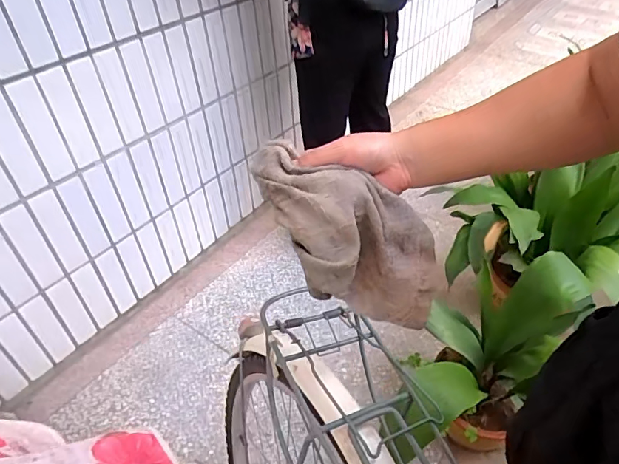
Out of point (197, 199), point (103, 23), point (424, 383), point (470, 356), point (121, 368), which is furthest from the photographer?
point (197, 199)

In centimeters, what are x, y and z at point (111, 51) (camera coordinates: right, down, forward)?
(-47.7, -43.8, 116.0)

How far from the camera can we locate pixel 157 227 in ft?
4.986

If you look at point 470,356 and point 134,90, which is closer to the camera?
point 470,356

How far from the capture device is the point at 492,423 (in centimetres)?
102.9

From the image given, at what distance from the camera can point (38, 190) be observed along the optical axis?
1.151 m

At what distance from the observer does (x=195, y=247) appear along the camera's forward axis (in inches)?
66.95

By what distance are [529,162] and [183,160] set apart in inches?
49.30

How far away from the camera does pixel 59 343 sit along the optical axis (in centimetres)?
137.4

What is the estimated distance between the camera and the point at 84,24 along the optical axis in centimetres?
109.8

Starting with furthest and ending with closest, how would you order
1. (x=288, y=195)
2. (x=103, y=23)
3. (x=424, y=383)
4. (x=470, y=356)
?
1. (x=103, y=23)
2. (x=470, y=356)
3. (x=424, y=383)
4. (x=288, y=195)

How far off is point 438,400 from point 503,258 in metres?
0.493

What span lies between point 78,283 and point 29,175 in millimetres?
353

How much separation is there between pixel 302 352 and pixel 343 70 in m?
1.036

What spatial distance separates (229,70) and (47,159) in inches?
24.03

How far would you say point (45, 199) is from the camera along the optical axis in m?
1.172

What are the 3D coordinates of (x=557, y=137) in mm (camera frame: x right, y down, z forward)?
(213, -82, 381)

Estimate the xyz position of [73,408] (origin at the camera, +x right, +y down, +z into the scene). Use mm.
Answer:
(-640, 482, 1316)

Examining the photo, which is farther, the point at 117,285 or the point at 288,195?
the point at 117,285

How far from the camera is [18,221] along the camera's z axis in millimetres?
1135

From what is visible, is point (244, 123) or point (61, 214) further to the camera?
point (244, 123)

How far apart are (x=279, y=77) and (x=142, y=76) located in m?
0.578

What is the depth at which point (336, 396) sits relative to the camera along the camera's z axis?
593mm
